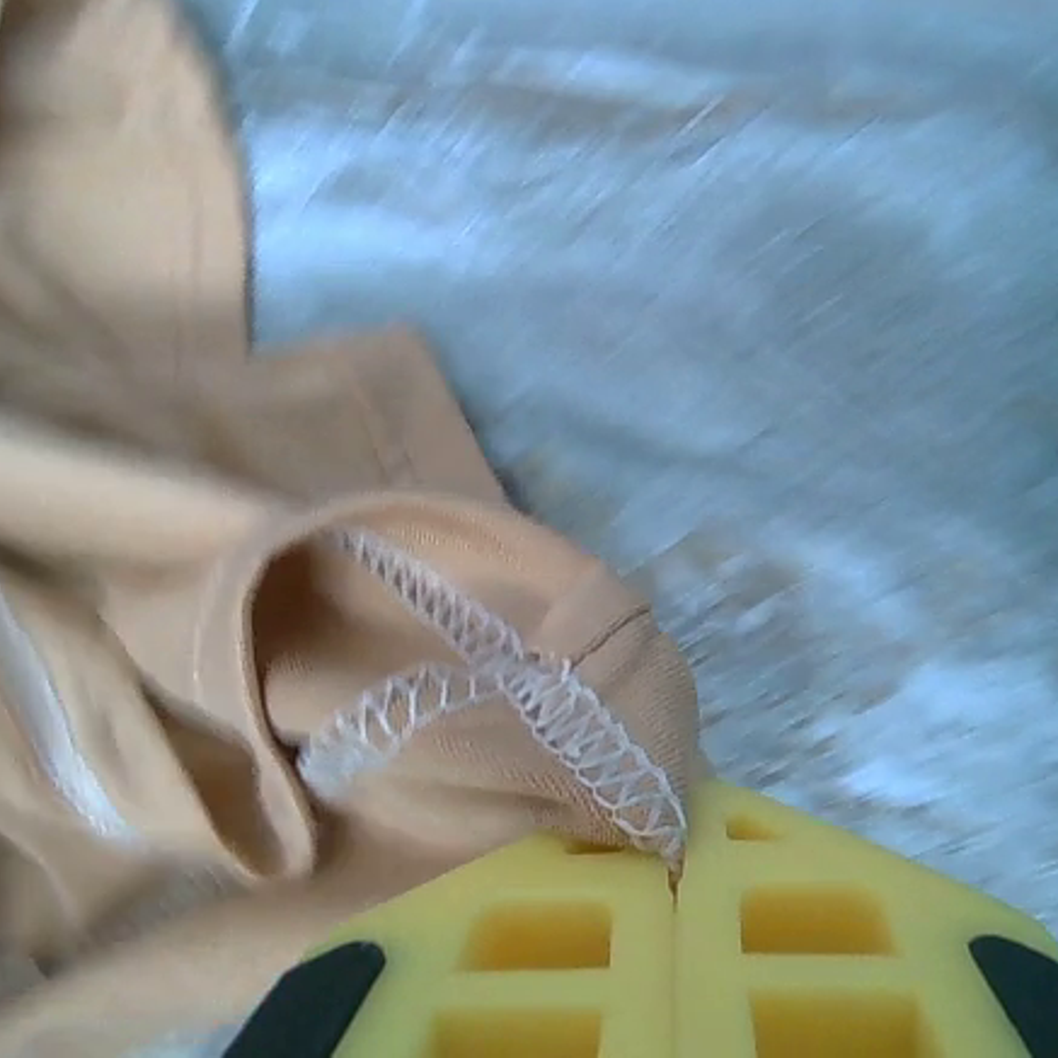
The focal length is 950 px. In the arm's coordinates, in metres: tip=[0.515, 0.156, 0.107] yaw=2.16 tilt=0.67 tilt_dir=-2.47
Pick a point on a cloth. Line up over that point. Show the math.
Cloth: pixel (240, 657)
Spot straight below the gripper: (701, 770)
Offset right in the image ≈ -0.071 m
Offset up in the image ≈ 0.020 m
Image right, in the arm's axes = (cos(yaw), sin(yaw)) = (cos(2.16), sin(2.16)) = (-0.556, 0.831)
Image up, in the arm's axes = (-sin(yaw), cos(yaw)) = (-0.831, -0.556)
Move = offset right · image right + offset up · image up = -0.071 · (-0.556, 0.831) + 0.020 · (-0.831, -0.556) = (0.023, -0.070) m
Target = tip + move = (0.515, 0.156) + (0.023, -0.070) = (0.538, 0.086) m
Length of the move = √(0.023² + (-0.070)²) = 0.074 m
Lined up before moving (within 0.02 m)? 0.074 ≥ 0.02, so no
